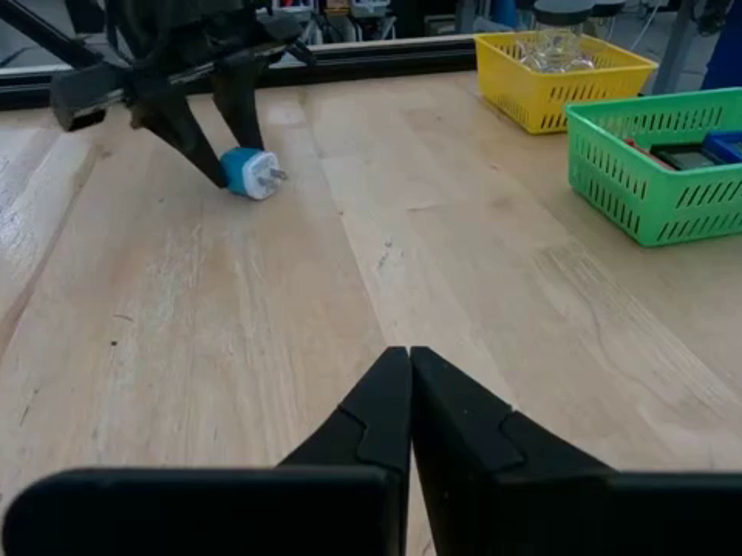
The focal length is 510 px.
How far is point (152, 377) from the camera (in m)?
0.234
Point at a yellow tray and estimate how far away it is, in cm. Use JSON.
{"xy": [529, 93], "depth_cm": 43.5}
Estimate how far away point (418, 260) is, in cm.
30.3
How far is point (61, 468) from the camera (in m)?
0.196
